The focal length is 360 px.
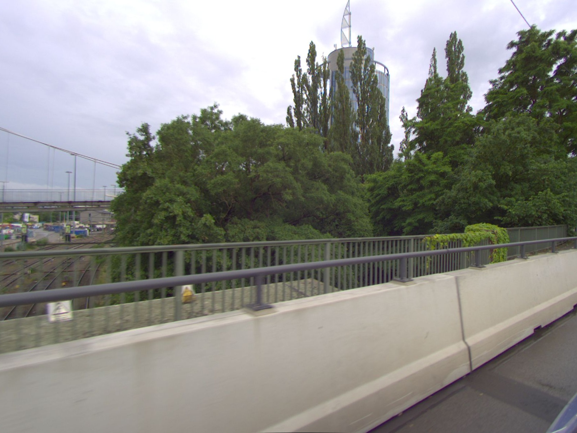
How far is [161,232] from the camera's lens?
15.0m

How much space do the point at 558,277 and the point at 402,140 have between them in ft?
225

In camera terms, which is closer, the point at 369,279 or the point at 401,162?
the point at 401,162

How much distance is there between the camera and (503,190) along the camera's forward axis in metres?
20.3

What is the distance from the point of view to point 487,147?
19985mm

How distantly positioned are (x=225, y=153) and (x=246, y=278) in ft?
19.1

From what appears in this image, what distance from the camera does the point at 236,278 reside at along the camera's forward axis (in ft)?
51.0

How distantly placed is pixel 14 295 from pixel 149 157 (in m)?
36.5

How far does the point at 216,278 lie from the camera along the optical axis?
15239mm

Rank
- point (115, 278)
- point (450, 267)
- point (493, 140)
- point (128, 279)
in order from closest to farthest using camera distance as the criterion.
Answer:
point (450, 267)
point (128, 279)
point (115, 278)
point (493, 140)

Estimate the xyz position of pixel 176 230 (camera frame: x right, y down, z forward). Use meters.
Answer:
(-4.65, 0.53, 15.06)

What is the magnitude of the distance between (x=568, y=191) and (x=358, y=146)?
126ft

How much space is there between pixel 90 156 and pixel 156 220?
1112 inches

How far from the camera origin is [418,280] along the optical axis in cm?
2912

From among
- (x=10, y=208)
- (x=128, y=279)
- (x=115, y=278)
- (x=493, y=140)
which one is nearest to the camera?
(x=128, y=279)

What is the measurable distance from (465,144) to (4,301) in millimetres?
48015

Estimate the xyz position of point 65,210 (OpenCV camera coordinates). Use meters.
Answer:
(-21.81, -0.59, 36.12)

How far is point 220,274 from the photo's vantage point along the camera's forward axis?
15368 millimetres

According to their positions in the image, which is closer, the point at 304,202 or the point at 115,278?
the point at 115,278

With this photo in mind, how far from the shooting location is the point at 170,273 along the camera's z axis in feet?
50.0

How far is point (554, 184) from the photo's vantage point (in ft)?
59.1

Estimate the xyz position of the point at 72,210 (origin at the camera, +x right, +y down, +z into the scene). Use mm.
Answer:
(-21333, -589, 36325)

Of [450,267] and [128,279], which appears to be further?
[128,279]
